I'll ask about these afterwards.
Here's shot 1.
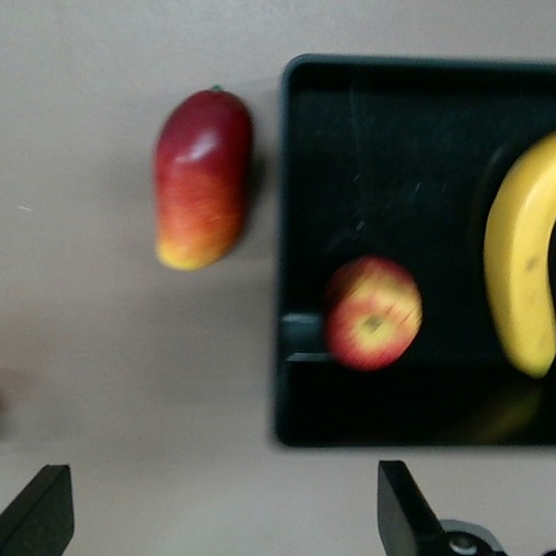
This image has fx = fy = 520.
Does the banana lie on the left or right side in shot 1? Right
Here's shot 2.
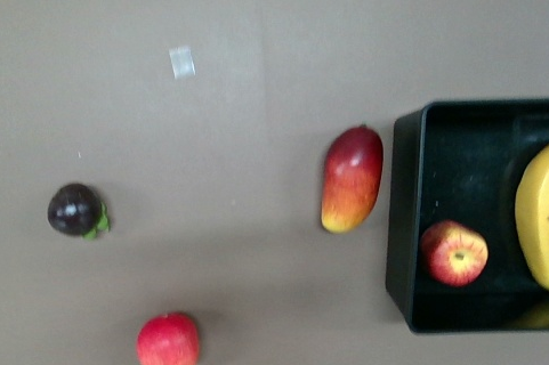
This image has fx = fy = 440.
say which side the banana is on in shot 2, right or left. Right
